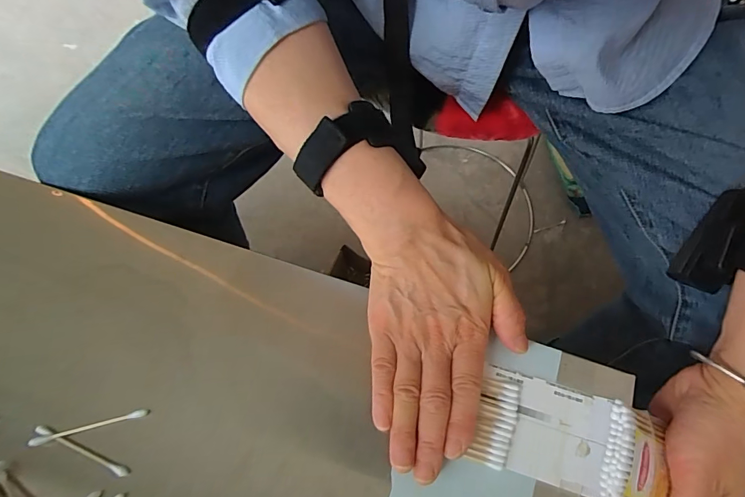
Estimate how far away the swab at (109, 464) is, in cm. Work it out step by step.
Endpoints: (34, 435), (130, 470)
Physical size ≈ 6.7 cm
Size in pixels = sqrt((130 - 34)^2 + (470 - 435)^2) = 102 px
Focal length ≈ 420 px
Distance from the camera = focal length * physical size / size in pixels = 420 * 6.7 / 102 = 27.6 cm
